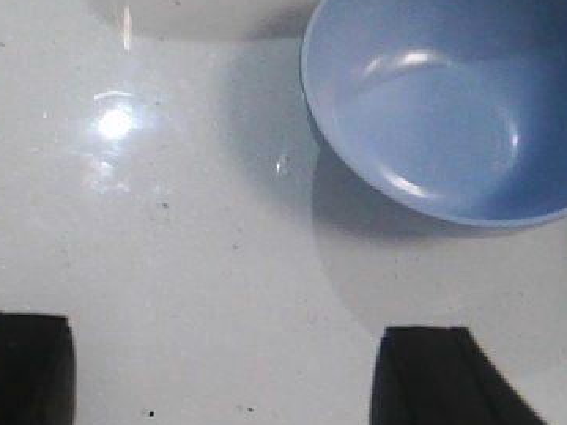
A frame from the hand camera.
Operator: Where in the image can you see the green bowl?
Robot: not in frame
Operator: Point to a blue bowl.
Robot: 473,82
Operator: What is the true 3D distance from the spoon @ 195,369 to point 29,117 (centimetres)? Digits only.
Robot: not visible
Operator: What's the z-distance of point 460,191 from the camera (centimetres)? Digits only.
Robot: 34.8
